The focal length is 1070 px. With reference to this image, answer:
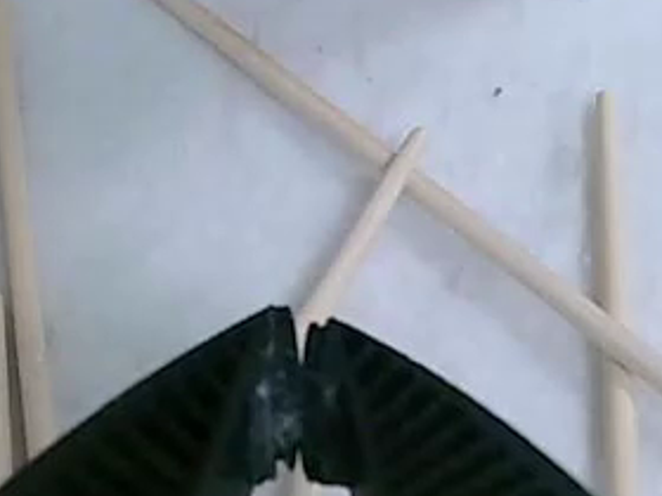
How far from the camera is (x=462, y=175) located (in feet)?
0.743

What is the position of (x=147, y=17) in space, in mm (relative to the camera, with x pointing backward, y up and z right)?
(-254, 55, -44)

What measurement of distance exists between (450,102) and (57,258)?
3.58 inches

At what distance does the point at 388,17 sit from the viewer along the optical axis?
9.73 inches

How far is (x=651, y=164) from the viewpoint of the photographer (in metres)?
0.223

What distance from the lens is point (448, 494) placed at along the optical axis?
0.102m

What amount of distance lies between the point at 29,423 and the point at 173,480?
11.5 cm

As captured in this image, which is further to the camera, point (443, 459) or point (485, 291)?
point (485, 291)

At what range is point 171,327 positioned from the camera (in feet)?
0.710

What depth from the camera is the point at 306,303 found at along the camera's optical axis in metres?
0.215

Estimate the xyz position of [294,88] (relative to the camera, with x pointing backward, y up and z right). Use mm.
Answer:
(-237, 36, -8)

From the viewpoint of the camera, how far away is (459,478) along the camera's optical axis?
104mm

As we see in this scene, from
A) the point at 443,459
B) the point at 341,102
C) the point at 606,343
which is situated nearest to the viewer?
the point at 443,459

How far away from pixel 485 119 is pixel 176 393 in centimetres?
13.3

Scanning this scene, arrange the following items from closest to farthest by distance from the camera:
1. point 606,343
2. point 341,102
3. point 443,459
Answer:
point 443,459 → point 606,343 → point 341,102

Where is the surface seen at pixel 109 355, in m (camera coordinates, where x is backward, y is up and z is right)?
(-0.215, -0.021, -0.044)

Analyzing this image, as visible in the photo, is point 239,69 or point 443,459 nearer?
point 443,459

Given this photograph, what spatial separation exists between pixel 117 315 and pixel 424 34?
0.094 metres

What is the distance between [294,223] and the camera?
22.5 cm

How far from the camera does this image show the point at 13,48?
25.3 cm

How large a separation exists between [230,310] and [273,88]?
5.4 centimetres

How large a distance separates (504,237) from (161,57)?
0.300 ft
